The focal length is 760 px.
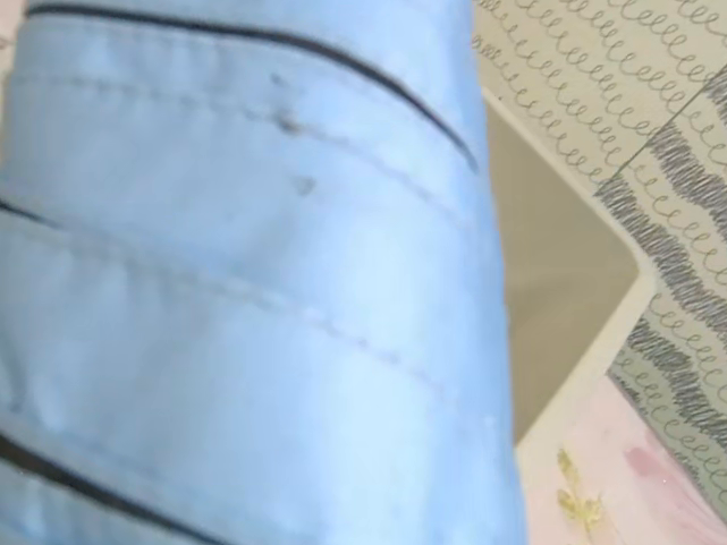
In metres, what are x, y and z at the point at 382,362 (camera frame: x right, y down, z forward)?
(0.001, 0.007, 0.063)

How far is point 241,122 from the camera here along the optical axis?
0.222 feet

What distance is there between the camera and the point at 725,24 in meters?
0.611

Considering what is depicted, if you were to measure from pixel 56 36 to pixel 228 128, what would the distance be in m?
0.023

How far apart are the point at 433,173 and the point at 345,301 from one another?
1.7 cm

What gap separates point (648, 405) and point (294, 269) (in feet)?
2.274

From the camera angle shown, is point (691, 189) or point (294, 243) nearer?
point (294, 243)

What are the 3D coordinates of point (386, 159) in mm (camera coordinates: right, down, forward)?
(2, -10, 70)

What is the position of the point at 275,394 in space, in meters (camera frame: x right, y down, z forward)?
(-0.007, 0.009, 0.058)

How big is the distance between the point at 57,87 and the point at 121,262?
0.82 inches

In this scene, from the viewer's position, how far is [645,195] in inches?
26.32

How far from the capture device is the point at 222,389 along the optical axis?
5.8cm

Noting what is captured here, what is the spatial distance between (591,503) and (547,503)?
4.2 cm

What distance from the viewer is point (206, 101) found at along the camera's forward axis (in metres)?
0.068

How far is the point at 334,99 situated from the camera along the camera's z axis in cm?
7.0

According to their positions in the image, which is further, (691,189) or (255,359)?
(691,189)

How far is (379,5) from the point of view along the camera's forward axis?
0.078 metres

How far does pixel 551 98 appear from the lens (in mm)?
705

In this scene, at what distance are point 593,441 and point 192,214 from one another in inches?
21.41

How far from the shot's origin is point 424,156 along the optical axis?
2.88 inches
